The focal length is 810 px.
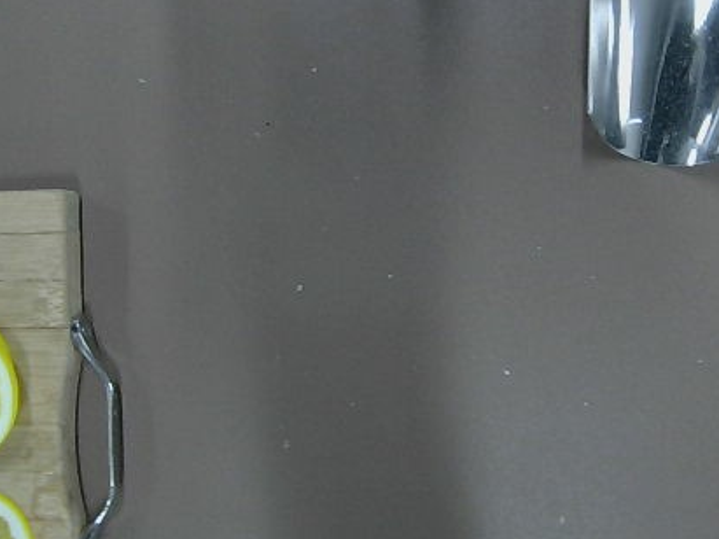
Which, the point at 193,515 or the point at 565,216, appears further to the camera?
the point at 193,515

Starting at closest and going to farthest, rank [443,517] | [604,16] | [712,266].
[604,16] → [712,266] → [443,517]

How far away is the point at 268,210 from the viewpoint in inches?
15.11

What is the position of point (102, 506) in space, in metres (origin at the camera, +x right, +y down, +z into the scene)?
(-0.123, 0.114, 0.400)

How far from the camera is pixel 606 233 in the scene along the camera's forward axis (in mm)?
361

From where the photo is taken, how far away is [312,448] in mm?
386

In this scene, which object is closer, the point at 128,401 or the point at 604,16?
the point at 604,16

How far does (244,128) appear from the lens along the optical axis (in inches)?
15.11

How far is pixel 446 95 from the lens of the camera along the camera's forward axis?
369mm

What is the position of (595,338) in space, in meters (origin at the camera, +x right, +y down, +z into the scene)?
(0.106, 0.031, 0.364)

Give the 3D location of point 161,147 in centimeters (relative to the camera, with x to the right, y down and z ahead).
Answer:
(-9.6, -5.9, 39.0)

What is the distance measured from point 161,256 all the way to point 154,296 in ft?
0.065

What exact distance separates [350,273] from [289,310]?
0.034 meters

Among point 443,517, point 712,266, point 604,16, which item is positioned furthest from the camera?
point 443,517

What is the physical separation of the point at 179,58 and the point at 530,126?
17.1cm

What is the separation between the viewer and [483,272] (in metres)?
0.370

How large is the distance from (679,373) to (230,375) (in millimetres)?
206

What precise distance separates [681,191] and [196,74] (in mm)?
231

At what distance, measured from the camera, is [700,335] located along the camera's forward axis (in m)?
0.357

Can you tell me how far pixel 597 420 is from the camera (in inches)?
14.40

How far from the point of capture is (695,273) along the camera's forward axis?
0.356 m

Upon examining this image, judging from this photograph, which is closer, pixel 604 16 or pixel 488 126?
pixel 604 16

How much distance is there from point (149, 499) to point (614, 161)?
0.271m
